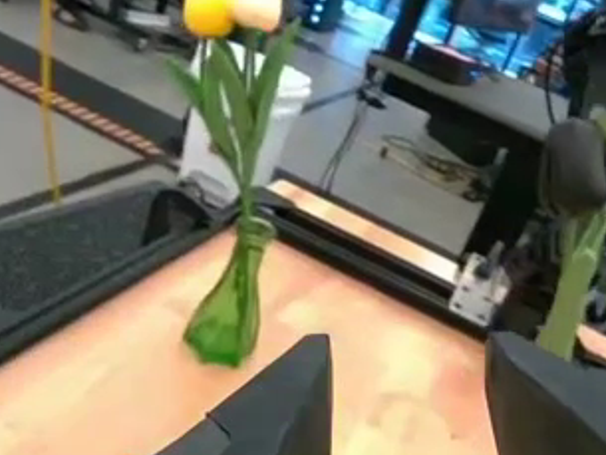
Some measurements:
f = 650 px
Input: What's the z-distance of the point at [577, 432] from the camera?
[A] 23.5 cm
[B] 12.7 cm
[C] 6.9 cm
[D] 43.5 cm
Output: [C]
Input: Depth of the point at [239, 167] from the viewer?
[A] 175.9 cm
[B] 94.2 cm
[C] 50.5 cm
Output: [C]
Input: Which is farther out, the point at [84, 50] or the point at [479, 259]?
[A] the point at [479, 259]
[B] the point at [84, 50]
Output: [B]
